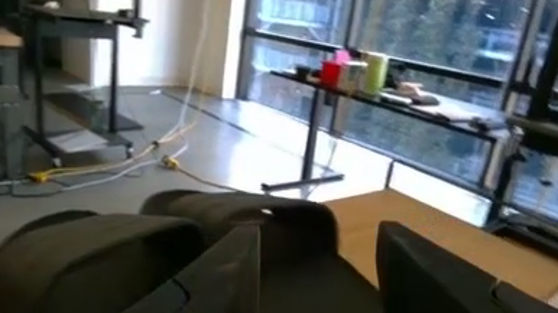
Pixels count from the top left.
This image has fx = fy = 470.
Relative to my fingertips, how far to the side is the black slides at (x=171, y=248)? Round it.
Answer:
left: 6 cm
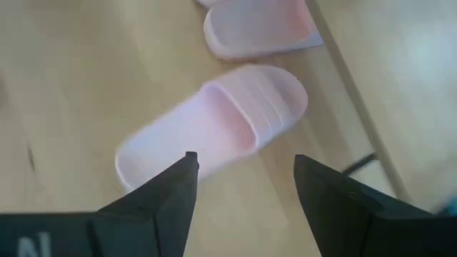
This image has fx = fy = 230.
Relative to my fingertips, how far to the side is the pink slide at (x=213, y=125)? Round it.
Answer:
left: 3 cm
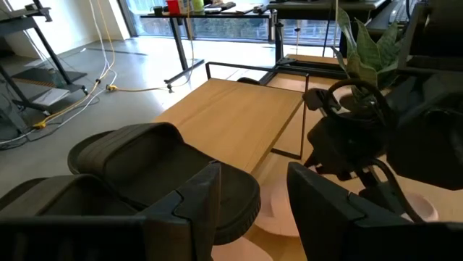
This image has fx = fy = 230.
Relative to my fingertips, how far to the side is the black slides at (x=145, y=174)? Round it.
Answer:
left: 10 cm
